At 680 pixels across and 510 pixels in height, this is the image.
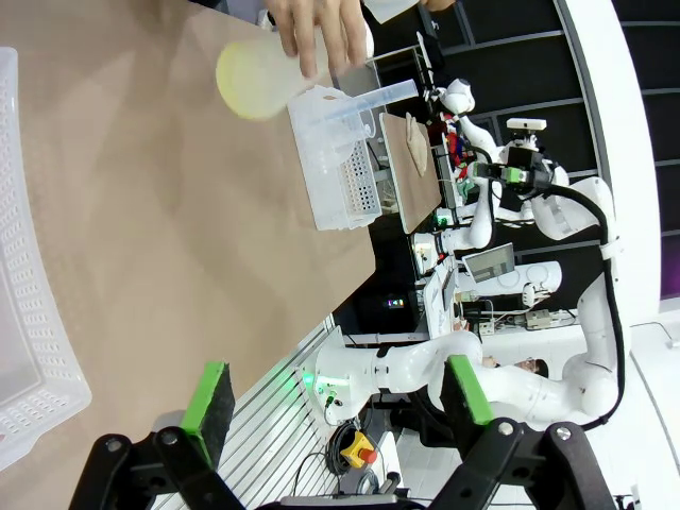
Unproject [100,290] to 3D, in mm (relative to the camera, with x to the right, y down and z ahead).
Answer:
(-238, 29, 333)

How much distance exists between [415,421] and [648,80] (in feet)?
15.816

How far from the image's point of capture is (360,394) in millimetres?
897

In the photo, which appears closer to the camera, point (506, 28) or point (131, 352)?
point (131, 352)

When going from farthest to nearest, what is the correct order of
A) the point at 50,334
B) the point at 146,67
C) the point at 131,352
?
the point at 146,67, the point at 131,352, the point at 50,334

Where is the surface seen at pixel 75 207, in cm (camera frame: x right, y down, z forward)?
(-25.9, -5.3, 31.5)

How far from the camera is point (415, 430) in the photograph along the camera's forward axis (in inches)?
135.88

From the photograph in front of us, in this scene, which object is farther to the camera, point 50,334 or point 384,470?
point 384,470

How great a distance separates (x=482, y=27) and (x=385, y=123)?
360.9 cm

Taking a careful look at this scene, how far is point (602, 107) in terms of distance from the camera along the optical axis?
3569mm

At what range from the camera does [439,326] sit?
2.102m

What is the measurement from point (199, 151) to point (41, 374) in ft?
1.141

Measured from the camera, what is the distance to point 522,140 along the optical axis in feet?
2.176

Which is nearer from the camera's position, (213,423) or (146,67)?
(213,423)

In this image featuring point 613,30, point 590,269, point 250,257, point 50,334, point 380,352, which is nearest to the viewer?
point 50,334

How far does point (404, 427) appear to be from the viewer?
3.451 metres

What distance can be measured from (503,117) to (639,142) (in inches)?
71.98

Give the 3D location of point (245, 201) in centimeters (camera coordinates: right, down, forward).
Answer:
(-14.0, -9.2, 56.7)

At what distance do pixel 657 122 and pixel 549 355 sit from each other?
3.244 metres

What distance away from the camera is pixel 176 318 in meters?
0.421

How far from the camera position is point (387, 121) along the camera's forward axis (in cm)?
176.6

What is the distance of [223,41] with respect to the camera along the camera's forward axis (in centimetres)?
54.9

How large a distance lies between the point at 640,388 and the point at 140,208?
4.297 m
